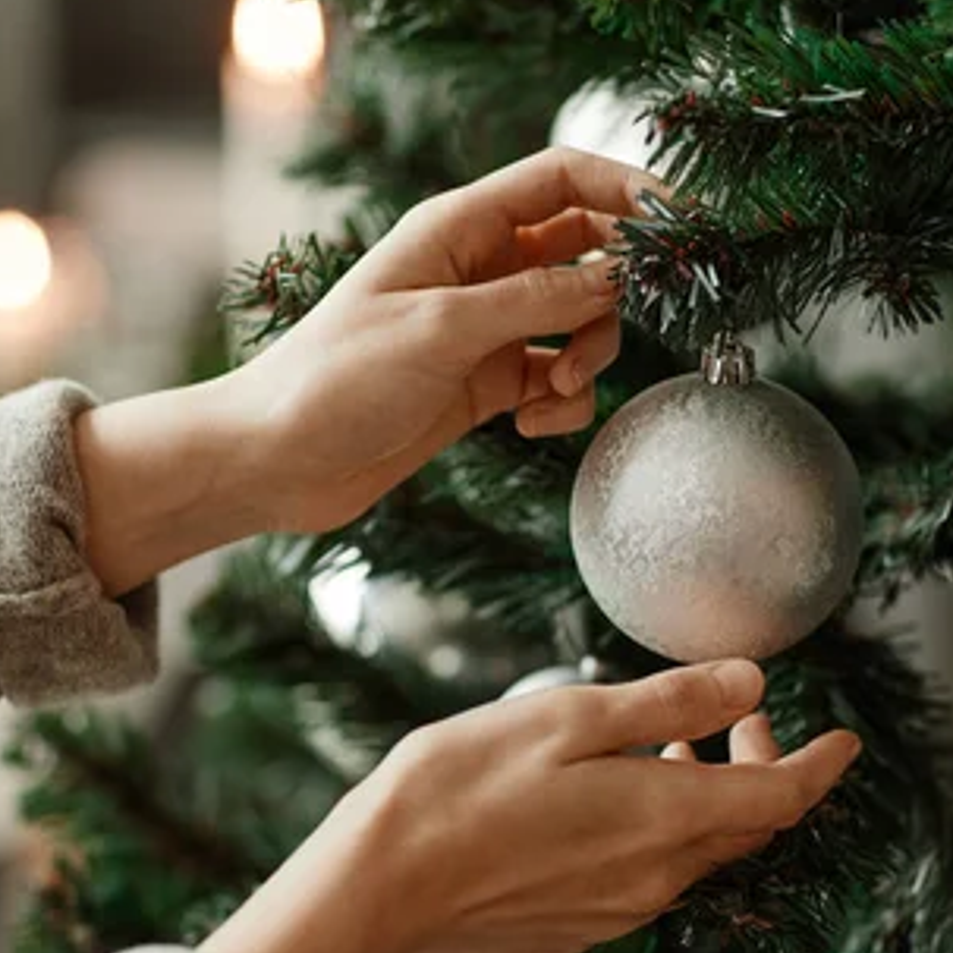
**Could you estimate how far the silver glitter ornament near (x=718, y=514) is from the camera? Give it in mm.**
836 millimeters

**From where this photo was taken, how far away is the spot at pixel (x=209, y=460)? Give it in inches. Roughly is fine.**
38 inches

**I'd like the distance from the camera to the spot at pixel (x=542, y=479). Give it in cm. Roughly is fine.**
97 centimeters

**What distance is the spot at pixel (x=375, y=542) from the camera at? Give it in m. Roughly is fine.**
1.03 meters

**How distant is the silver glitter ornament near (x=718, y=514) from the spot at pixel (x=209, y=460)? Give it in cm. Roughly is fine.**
19 centimeters

